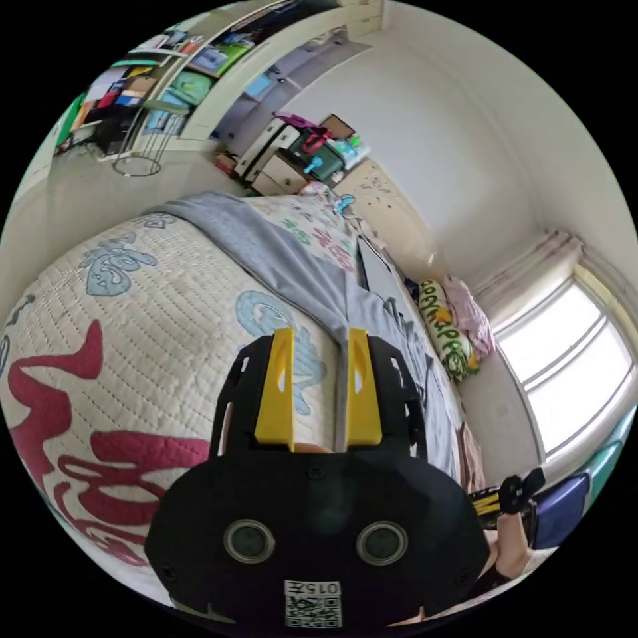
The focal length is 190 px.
**distance the spot at pixel (269, 310) and the spot at pixel (287, 215)
[cm] Answer in a sentence.**
It comes to 51 cm.

**How far is the spot at pixel (359, 201) from where the picture was taken in cm? Tell me briefly.**
199 cm, roughly.

**Guess how far the spot at pixel (412, 295) is from the lens. [cm] Answer in a sentence.**
It's about 220 cm away.

**Quick one: how much further out is the spot at pixel (480, 256) than the spot at pixel (287, 215) in cm? Tell me briefly.**
153 cm.

**Give me the range from the camera to the spot at pixel (426, 327). [cm] Tell me briefly.**
Roughly 186 cm from the viewpoint.

**the spot at pixel (444, 206) or the spot at pixel (269, 310) nearer to camera
Answer in a sentence.**
The spot at pixel (269, 310) is closest.

**Measure the straight-line distance from the spot at pixel (412, 295) to the spot at pixel (359, 201). [cm] Tell me briefly.**
roughly 135 cm

